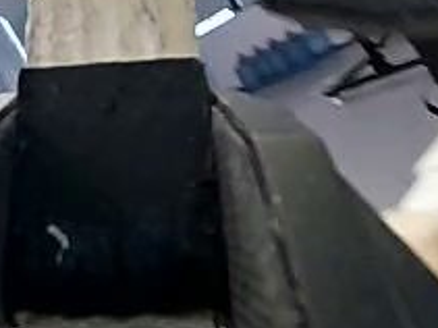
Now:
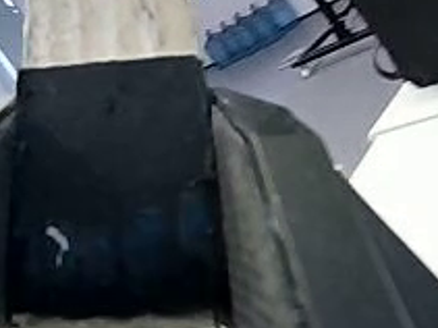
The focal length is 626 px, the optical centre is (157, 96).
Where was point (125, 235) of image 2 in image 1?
on the gripper
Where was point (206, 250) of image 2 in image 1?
on the gripper
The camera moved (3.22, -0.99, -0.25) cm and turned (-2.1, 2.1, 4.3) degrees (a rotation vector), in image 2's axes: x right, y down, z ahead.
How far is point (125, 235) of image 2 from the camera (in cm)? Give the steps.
Match in image 1: it moves with the camera, so can't triangulate
Depth by eye: about 8.4 cm
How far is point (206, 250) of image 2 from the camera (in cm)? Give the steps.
Match in image 1: it moves with the camera, so can't triangulate
Depth by eye: about 8.4 cm
